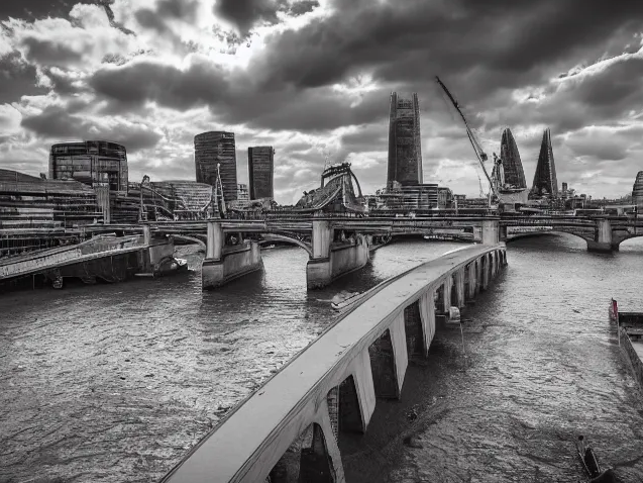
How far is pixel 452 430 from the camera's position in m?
17.8

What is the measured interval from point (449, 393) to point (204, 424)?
11708 mm

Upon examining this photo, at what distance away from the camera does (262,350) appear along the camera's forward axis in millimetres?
30321

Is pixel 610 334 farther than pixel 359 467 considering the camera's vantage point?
Yes

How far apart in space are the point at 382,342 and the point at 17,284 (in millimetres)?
54372

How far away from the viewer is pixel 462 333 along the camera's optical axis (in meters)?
32.6

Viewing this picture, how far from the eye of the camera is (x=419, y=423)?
18.3 metres

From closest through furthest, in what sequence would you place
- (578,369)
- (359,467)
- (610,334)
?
1. (359,467)
2. (578,369)
3. (610,334)

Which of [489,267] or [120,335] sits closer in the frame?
[120,335]

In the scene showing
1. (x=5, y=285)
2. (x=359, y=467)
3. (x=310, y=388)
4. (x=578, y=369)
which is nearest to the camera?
(x=310, y=388)

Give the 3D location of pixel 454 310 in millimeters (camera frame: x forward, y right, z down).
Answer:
(35611, 10762, 5606)

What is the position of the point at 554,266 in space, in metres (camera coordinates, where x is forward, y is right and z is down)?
(72.97, 38.61, 4.14)

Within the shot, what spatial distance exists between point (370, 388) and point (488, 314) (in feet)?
84.5

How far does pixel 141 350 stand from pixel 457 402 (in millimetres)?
21562

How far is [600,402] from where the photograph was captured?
2043cm

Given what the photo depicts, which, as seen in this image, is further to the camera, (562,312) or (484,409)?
(562,312)

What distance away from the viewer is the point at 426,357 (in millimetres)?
26617

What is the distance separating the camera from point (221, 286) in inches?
2389

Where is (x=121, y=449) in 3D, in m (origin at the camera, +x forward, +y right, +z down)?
(17.84, -8.06, 8.38)

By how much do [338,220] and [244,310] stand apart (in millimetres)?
23521

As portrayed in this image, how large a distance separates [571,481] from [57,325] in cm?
3941

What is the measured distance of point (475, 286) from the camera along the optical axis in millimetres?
48879

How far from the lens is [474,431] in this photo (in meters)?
17.7
